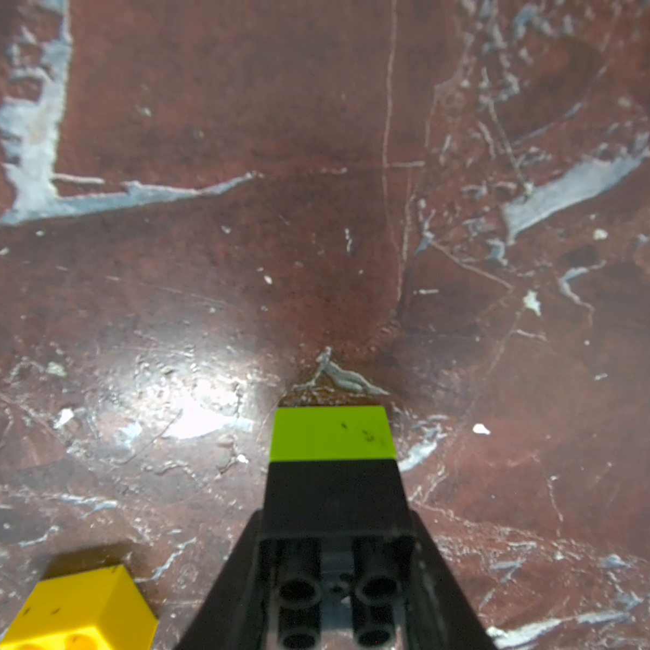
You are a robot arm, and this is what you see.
the lime-green brick at column 332, row 434 major axis length = 3.2 cm
the black brick at column 332, row 483 depth from viewpoint = 8.4 cm
line length the desk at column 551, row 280 to the lime-green brick at column 332, row 434 = 7.0 cm
